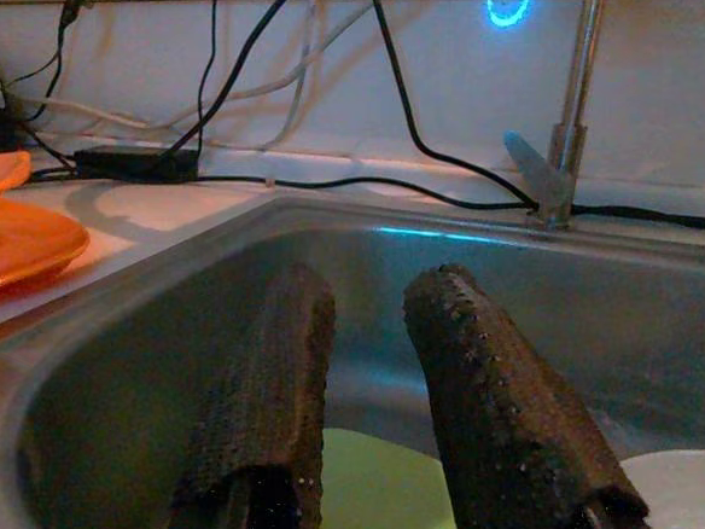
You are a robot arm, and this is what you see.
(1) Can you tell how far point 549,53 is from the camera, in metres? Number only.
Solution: 0.418
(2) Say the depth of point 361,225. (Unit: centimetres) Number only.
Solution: 43.7
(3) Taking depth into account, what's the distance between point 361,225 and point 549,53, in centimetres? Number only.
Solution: 22.2
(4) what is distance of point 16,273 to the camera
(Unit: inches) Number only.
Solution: 10.1
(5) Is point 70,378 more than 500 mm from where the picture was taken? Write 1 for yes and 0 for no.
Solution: 0
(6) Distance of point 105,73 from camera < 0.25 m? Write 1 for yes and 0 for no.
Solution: 0
